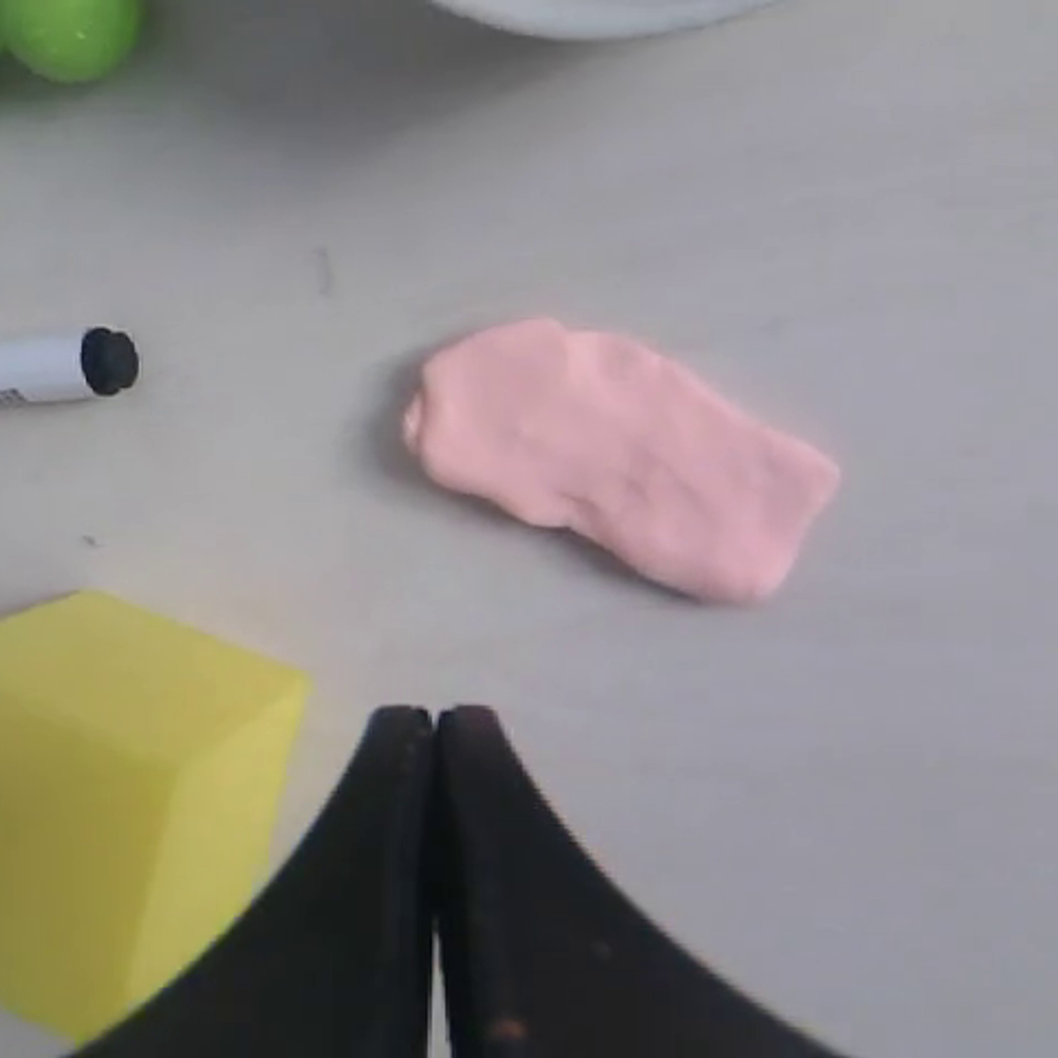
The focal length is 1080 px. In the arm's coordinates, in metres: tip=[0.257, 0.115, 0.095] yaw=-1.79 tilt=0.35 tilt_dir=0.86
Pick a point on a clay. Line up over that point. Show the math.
Clay: at (583, 430)
Where the gripper would land: (586, 554)
Gap right in the image ≈ -0.001 m
Gap up in the image ≈ 0.026 m
Image right, in the arm's axes = (cos(yaw), sin(yaw)) = (cos(-1.79), sin(-1.79)) = (-0.217, -0.976)
Image up, in the arm's axes = (-sin(yaw), cos(yaw)) = (0.976, -0.217)
Move = gap right × image right + gap up × image up = -0.001 × (-0.217, -0.976) + 0.026 × (0.976, -0.217) = (0.026, -0.005) m
Goal = tip + move = (0.257, 0.115) + (0.026, -0.005) = (0.283, 0.110) m
Length of the move = √(0.026² + (-0.005)²) = 0.026 m
Lined up to begin with (within 0.02 m)? 0.026 ≥ 0.02, so no
